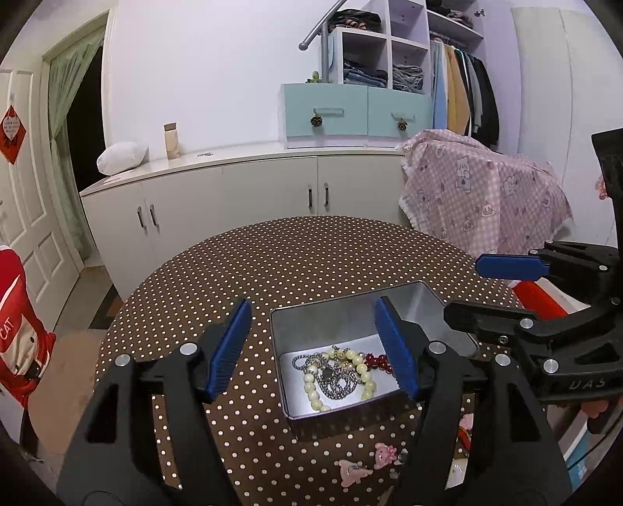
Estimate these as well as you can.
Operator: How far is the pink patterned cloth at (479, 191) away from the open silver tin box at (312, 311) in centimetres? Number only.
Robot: 77.3
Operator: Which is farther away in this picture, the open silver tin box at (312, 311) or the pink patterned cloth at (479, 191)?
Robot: pink patterned cloth
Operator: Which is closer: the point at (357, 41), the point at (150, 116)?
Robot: point at (357, 41)
